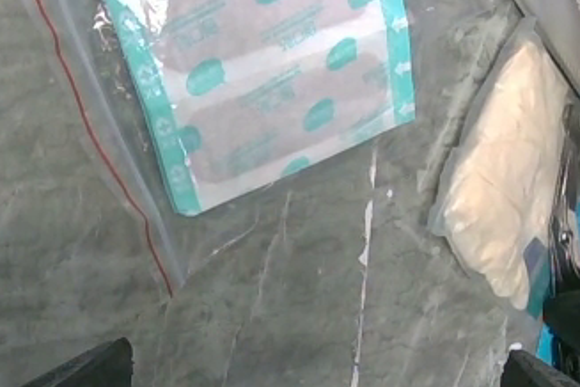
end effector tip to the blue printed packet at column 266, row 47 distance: 95 mm
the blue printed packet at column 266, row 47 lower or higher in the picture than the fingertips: higher
